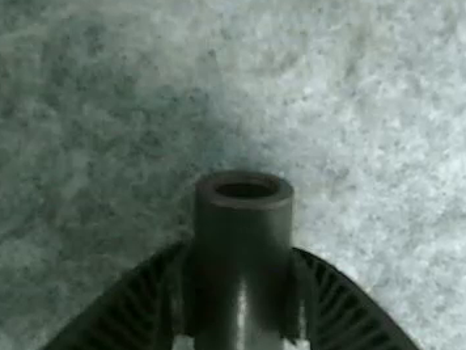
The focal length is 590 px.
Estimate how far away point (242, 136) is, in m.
0.130
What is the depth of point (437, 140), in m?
0.141
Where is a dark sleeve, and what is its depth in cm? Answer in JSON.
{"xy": [246, 220], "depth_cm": 10.2}
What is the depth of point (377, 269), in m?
0.135
